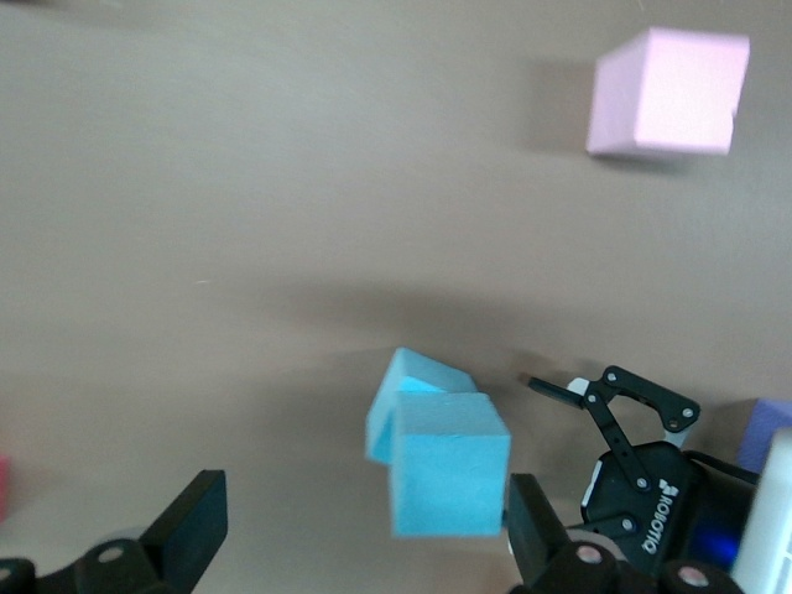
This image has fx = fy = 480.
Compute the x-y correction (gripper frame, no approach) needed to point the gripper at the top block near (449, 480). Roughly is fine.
right 4 centimeters, down 4 centimeters
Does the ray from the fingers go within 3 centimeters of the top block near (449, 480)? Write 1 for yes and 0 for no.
0
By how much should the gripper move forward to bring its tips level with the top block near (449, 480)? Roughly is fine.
8 centimeters
